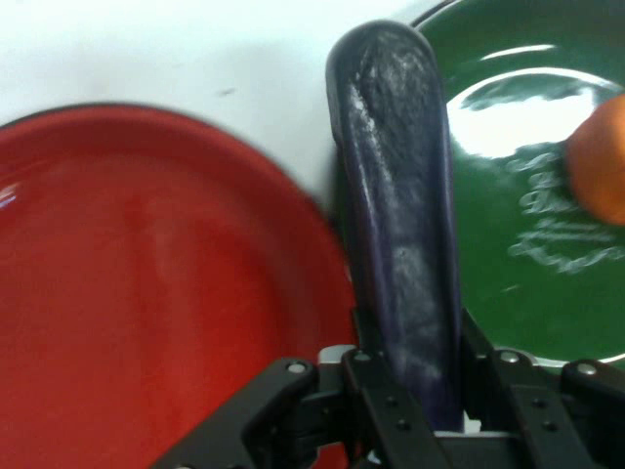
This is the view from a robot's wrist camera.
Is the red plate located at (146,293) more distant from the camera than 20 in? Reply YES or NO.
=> NO.
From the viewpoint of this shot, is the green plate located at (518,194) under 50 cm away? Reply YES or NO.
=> YES.
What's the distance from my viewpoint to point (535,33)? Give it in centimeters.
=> 30.7
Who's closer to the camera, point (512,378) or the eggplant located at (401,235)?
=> point (512,378)
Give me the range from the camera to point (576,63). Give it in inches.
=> 12.2
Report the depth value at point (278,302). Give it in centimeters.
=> 29.6
